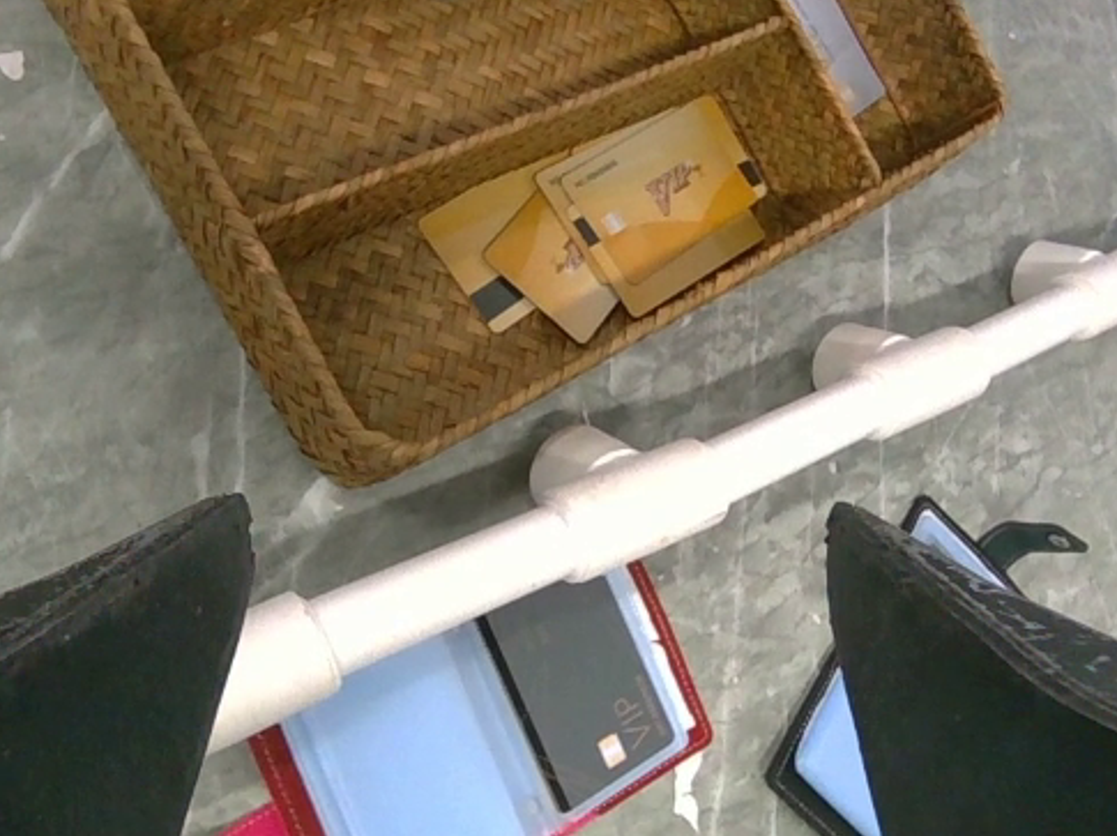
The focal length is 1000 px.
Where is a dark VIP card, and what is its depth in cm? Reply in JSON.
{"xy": [560, 641], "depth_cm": 37.0}
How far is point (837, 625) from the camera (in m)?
0.142
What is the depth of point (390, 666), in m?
0.342
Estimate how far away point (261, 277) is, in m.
0.297
